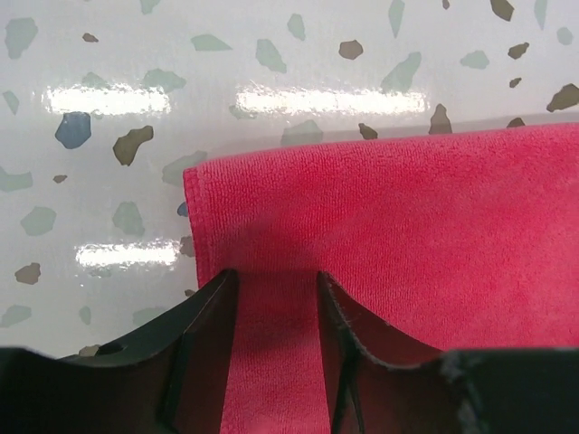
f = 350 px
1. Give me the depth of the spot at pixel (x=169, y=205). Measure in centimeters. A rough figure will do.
Close to 15 centimeters.
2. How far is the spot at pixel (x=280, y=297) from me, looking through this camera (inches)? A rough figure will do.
Approximately 6 inches.
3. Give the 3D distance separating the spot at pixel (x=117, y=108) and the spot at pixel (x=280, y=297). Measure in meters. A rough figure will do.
Straight line: 0.10 meters.
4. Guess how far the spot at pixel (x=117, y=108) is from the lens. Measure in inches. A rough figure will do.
Close to 5 inches.
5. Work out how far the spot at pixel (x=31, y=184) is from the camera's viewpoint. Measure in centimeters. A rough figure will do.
Looks like 14 centimeters.
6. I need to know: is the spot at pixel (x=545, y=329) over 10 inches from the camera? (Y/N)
N
